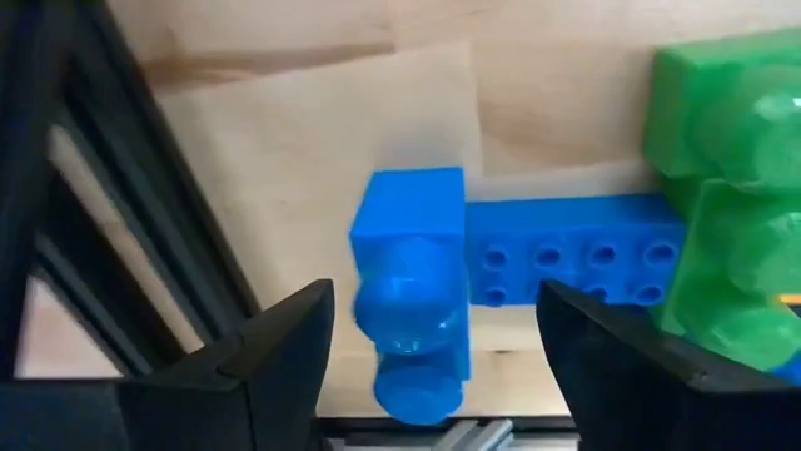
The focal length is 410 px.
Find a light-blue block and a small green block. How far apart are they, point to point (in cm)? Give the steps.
Light-blue block: at (407, 231), depth ≈ 10.4 cm
Small green block: at (724, 112), depth ≈ 9.2 cm
Difference in the image plane ≈ 7.7 cm
Depth difference = 10.4 - 9.2 = 1.2 cm
Straight-line distance = √(difference in the image plane² + depth difference²) = √(7.7² + 1.2²) = 7.8 cm
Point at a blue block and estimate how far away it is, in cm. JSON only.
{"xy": [598, 243], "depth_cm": 12.1}
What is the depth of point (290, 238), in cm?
16.5
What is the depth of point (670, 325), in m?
0.131
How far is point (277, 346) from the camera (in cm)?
6.8
